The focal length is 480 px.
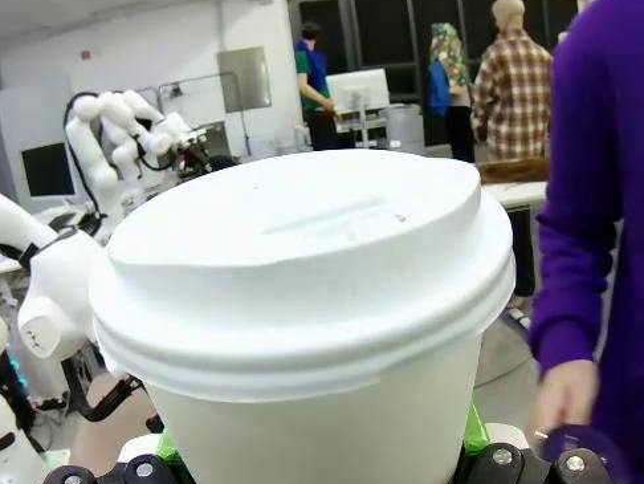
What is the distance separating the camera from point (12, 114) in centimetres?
515.3

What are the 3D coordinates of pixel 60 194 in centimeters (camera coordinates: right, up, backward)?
(-163.6, 31.7, -271.5)

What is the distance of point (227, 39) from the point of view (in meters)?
5.747

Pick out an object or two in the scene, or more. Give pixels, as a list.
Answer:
- cup (309, 336)

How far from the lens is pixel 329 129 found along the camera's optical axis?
14.502 ft

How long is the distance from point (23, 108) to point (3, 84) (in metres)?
0.523

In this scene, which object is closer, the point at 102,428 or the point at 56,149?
the point at 102,428

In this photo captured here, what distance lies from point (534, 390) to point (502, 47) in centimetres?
165.1

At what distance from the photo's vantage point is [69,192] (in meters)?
2.689

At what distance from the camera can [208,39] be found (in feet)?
18.693

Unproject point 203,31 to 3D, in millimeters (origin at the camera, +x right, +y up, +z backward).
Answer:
(-1483, 2716, -5657)

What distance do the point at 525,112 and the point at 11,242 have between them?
227.7 cm

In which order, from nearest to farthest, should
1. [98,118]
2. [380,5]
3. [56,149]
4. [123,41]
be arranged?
1. [98,118]
2. [56,149]
3. [123,41]
4. [380,5]

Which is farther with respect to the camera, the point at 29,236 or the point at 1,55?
the point at 1,55

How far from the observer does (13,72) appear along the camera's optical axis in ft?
16.808

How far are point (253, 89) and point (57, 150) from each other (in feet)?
12.089

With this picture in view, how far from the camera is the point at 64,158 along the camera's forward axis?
2.618 meters

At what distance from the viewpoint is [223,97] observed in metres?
5.863
